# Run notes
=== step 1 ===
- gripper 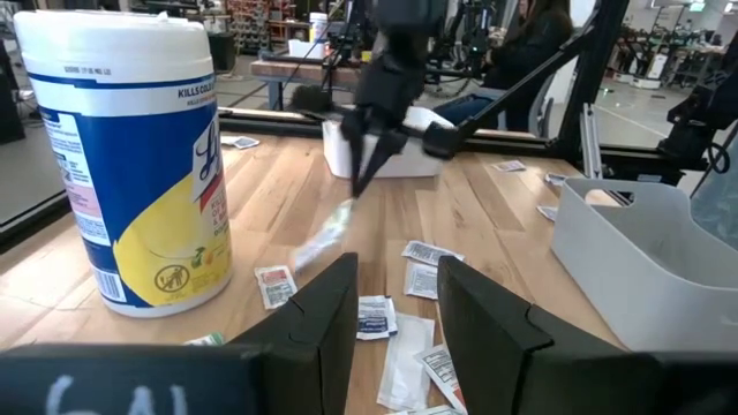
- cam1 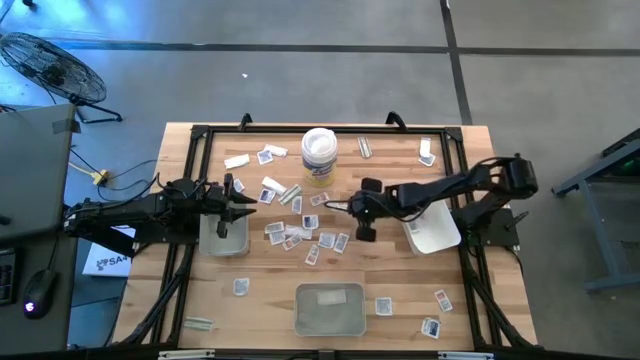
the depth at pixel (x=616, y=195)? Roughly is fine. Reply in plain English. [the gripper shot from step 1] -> 44 centimeters from the camera.
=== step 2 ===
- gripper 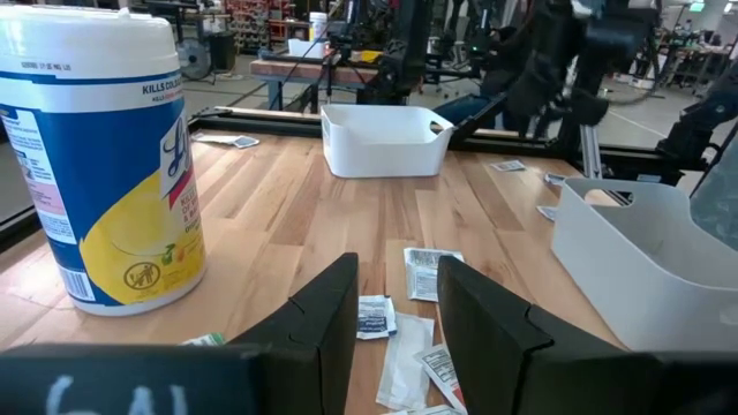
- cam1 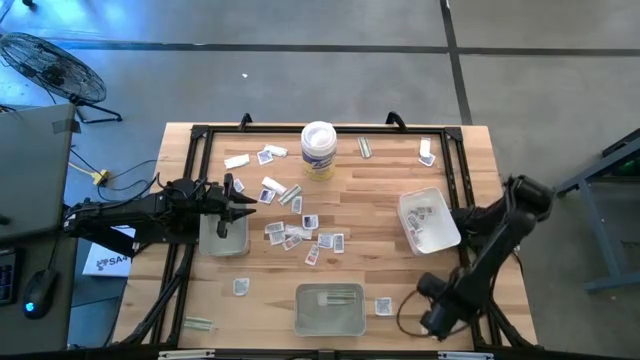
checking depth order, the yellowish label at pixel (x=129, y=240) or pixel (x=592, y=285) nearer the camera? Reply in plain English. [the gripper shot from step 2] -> The yellowish label at pixel (x=129, y=240).
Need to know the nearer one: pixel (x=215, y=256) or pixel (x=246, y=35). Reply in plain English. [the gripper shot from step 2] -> The closer one is pixel (x=215, y=256).
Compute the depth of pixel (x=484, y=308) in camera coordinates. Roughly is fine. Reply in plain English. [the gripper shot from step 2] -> It's about 7 centimeters away.
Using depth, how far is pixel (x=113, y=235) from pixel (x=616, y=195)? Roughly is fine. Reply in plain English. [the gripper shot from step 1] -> I get 51 centimeters.
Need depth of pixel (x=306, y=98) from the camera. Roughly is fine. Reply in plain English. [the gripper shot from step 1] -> It's roughly 39 centimeters from the lens.
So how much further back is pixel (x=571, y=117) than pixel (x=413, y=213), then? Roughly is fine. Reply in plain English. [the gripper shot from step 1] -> About 21 centimeters.
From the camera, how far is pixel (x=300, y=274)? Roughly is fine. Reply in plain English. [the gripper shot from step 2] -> Depth: 36 centimeters.
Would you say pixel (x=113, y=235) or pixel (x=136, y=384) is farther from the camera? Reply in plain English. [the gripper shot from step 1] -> Probably pixel (x=113, y=235).
